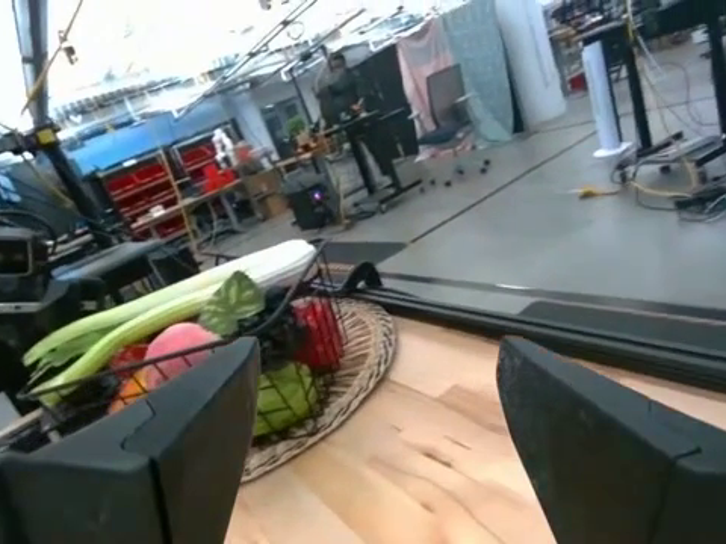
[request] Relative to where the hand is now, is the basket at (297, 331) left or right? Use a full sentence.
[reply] The side of the gripper that the basket is on is the left.
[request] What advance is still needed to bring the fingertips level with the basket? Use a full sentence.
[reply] Looking down the gripper's axis, the fingertips are behind the basket by 29.7 centimetres.
